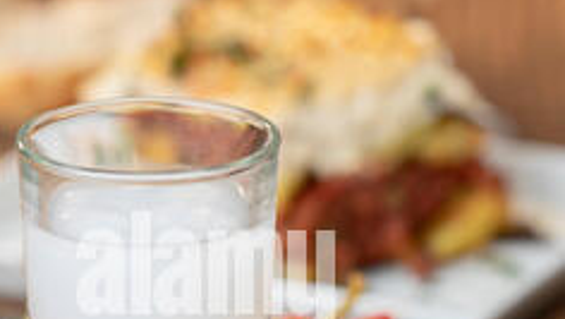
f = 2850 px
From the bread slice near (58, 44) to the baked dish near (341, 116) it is 6 inches.
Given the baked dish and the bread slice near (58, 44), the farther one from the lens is the bread slice.
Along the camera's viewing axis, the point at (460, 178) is 29 inches out.
